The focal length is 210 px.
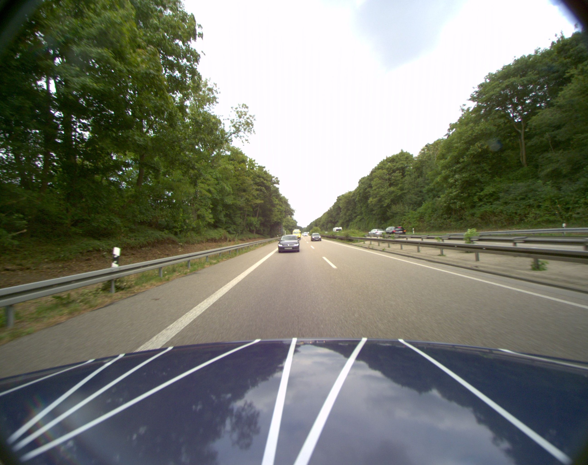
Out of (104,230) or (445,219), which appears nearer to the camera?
(104,230)

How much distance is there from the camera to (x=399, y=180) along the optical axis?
5140 centimetres

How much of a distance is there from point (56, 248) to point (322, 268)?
1125 centimetres

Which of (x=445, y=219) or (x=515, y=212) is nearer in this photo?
(x=515, y=212)

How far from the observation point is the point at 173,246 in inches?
597

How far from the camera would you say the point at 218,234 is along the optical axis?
23.2m

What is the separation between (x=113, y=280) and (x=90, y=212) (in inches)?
304

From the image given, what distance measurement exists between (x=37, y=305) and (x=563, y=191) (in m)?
36.0

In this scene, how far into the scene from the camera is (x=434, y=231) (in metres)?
35.2

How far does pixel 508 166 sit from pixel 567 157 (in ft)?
64.4

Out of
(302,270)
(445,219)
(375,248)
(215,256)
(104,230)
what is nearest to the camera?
(302,270)

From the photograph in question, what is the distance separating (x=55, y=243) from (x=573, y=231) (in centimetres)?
3123

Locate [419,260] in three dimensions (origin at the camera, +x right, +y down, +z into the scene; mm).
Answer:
(6346, 1293, 10518)

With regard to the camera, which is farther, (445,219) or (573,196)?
(445,219)

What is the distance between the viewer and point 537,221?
20.6 m

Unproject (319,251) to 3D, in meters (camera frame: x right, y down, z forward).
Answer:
(2.08, 1.40, 17.49)

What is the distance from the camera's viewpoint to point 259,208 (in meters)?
43.7

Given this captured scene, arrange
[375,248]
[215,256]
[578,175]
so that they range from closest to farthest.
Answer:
[215,256], [375,248], [578,175]

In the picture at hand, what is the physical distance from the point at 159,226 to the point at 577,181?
128 feet

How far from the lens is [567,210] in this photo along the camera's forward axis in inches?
784

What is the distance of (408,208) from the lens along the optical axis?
45.9 metres

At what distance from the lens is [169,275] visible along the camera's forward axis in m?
8.78

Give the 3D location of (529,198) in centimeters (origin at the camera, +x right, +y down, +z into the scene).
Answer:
(2452, -383, 2157)
